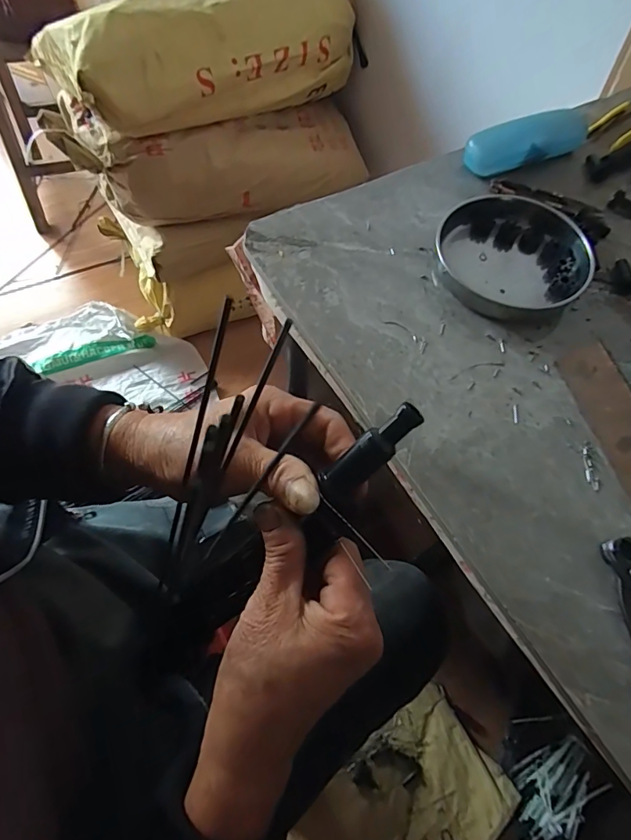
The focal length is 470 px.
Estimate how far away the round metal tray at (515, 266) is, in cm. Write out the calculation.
Edges: (436, 258), (596, 259)
Actual size ≈ 15.1 cm
Apparent size = sqrt((596 - 436)^2 + (259 - 258)^2) = 160 px
Distance from the camera = focal length * actual size / apparent size = 470 * 15.1 / 160 = 44.4 cm
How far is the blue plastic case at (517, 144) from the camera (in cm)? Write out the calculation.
Edges: (463, 161), (587, 122)
Actual size ≈ 14.6 cm
Apparent size = sqrt((587 - 463)^2 + (161 - 122)^2) = 130 px
Distance from the camera = focal length * actual size / apparent size = 470 * 14.6 / 130 = 52.8 cm
